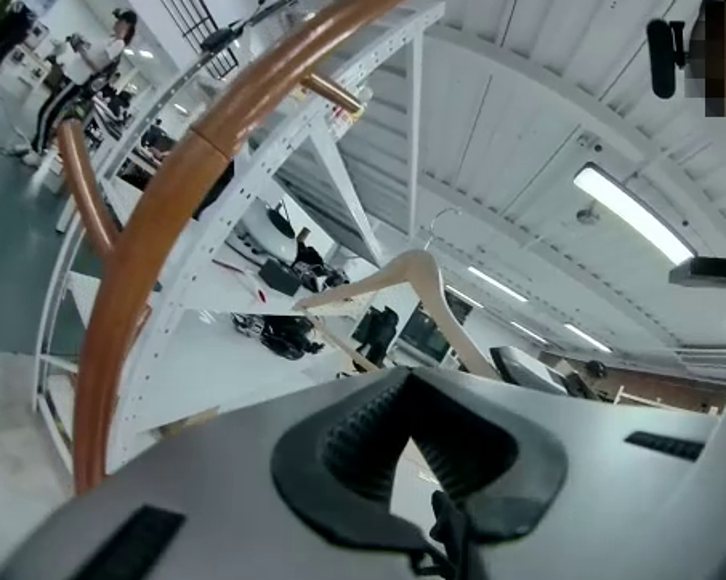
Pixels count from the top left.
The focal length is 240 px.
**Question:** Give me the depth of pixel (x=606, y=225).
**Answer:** 145.1 cm

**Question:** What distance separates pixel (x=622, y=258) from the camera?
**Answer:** 160.5 cm

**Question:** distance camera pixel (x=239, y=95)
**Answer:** 10.8 cm

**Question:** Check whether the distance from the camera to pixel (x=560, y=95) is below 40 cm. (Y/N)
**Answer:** N

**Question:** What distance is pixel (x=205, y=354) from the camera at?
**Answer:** 87.4 cm

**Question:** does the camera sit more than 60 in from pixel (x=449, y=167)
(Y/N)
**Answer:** Y

